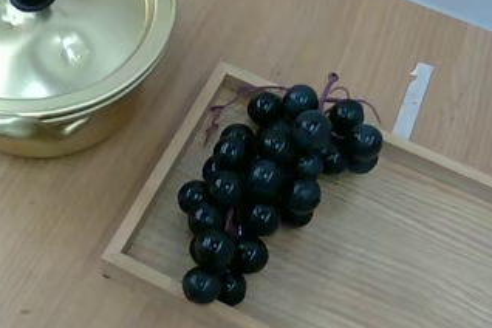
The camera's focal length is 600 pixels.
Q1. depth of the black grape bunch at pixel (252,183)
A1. approximately 13in

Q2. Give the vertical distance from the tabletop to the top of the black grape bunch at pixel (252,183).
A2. approximately 3in

